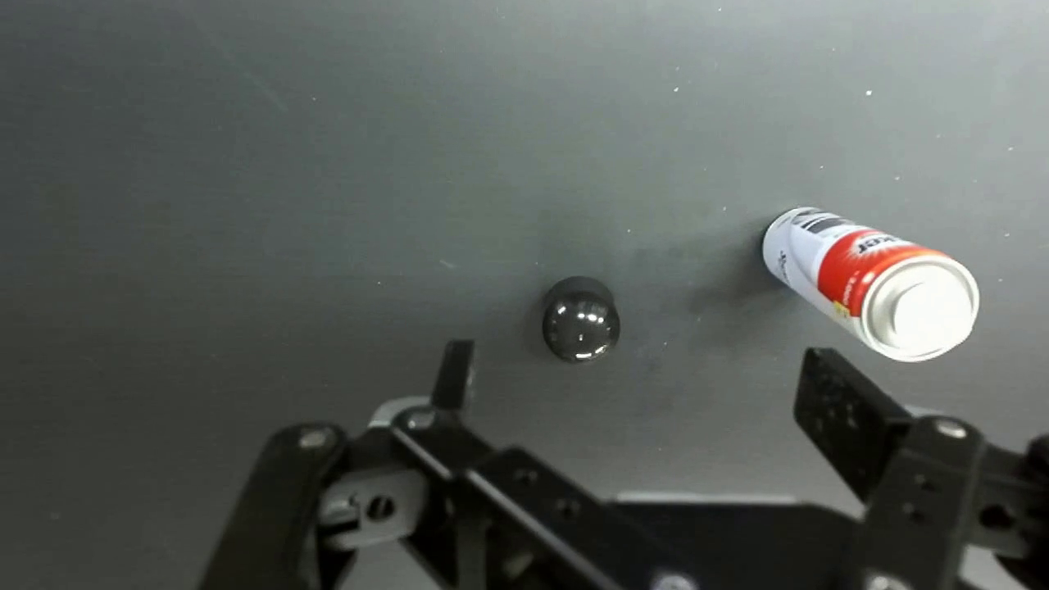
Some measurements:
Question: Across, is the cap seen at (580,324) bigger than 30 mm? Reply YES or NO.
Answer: YES

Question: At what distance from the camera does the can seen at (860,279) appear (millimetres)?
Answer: 286 mm

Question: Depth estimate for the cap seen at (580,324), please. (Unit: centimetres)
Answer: 38.9 cm

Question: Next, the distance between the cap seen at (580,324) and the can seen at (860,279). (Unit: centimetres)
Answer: 16.3 cm

